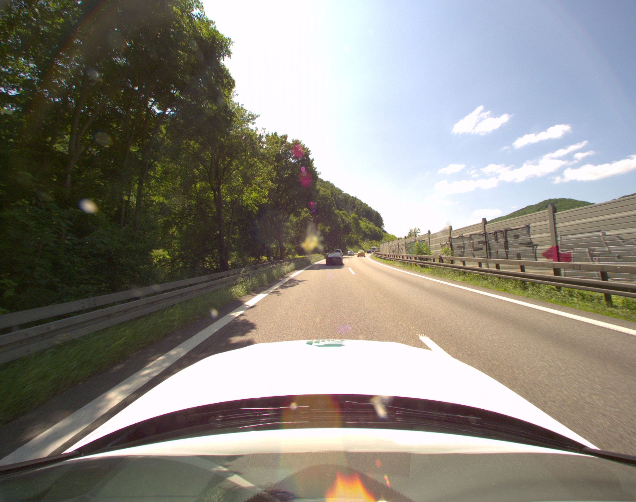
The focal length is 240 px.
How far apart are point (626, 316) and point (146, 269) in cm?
1382

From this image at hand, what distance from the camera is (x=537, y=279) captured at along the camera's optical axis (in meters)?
8.03

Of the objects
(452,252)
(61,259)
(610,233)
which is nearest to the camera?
(61,259)

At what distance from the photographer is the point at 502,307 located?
643 cm

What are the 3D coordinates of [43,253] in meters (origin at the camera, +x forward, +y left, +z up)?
(5.36, 6.29, -0.08)

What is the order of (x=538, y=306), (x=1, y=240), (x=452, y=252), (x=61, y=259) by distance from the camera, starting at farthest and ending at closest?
(x=452, y=252), (x=538, y=306), (x=61, y=259), (x=1, y=240)

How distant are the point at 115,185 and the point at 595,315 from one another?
1416 centimetres

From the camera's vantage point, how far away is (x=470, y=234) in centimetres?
1498

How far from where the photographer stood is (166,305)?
16.2 feet

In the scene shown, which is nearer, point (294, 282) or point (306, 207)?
point (294, 282)

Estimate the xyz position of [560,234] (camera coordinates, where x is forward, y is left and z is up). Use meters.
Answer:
(9.19, -9.19, 0.58)

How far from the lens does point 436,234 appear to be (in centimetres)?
1998

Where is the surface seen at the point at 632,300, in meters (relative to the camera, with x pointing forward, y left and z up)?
(5.89, -7.67, -1.23)

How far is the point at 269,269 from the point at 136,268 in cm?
594

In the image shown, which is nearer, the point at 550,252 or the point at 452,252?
the point at 550,252

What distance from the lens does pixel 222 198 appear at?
1981 cm

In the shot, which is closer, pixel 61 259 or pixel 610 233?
pixel 61 259

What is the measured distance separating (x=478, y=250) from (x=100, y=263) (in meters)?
17.9

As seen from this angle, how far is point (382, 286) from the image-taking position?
1034 cm

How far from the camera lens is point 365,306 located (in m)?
6.44

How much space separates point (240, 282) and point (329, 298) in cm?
324

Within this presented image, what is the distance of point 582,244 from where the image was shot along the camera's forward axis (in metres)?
8.43

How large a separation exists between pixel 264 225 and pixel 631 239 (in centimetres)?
2865
